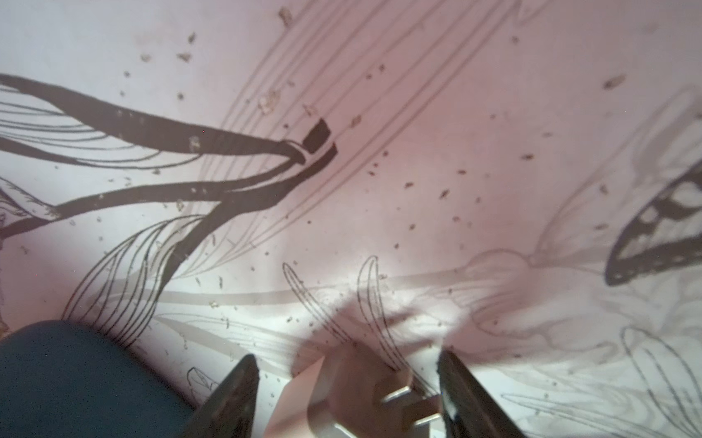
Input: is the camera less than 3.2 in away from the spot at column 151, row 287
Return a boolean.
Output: False
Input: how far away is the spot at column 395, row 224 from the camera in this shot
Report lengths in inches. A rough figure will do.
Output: About 3 in.
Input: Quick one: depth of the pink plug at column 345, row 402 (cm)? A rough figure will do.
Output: About 9 cm.
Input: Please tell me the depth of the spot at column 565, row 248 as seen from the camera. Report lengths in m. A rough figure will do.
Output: About 0.07 m.
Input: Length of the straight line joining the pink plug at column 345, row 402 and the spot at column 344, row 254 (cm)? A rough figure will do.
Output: About 4 cm.
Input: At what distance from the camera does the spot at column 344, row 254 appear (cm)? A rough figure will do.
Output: About 9 cm.
